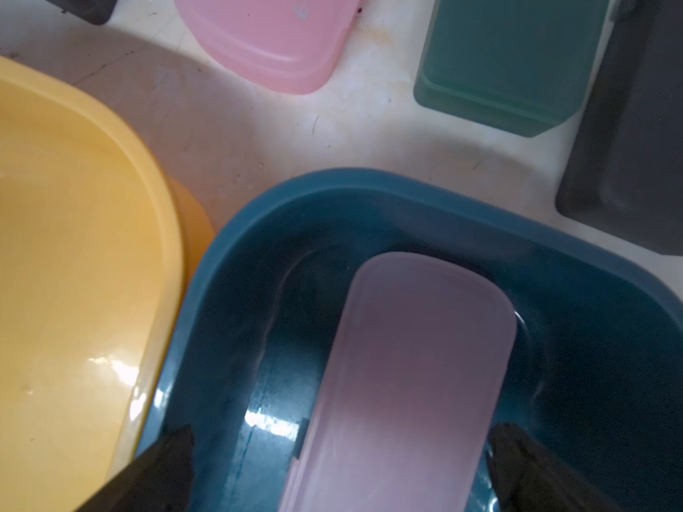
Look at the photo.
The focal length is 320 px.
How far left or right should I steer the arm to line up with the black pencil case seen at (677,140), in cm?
right: 14.5 cm
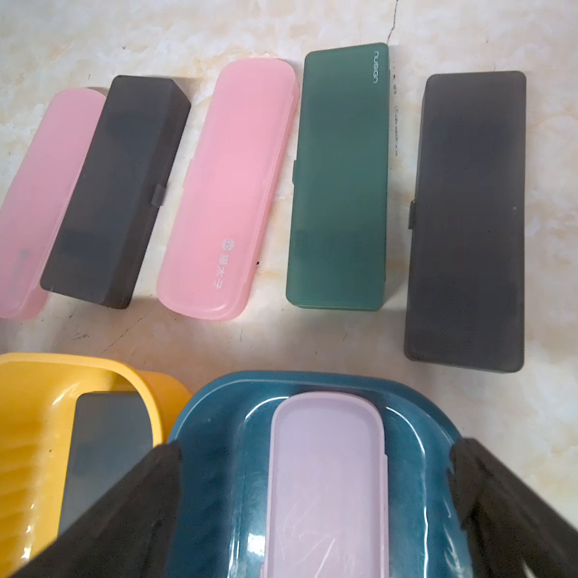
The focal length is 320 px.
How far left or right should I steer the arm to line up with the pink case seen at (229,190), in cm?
left: 7.5 cm
